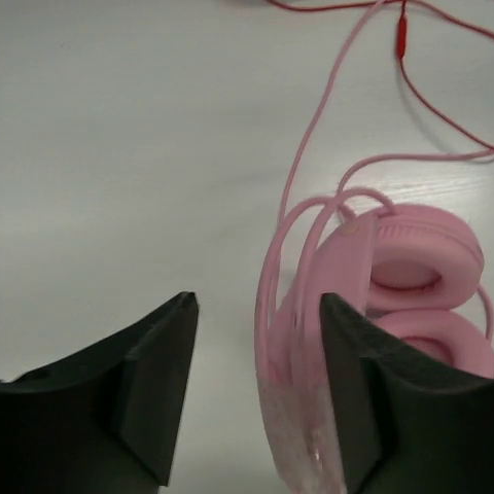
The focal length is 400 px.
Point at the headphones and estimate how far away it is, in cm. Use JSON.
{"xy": [404, 262], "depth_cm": 27.4}
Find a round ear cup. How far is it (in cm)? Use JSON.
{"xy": [440, 333], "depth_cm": 29.4}
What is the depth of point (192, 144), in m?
0.387
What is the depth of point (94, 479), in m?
0.070
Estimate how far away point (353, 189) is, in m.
0.362
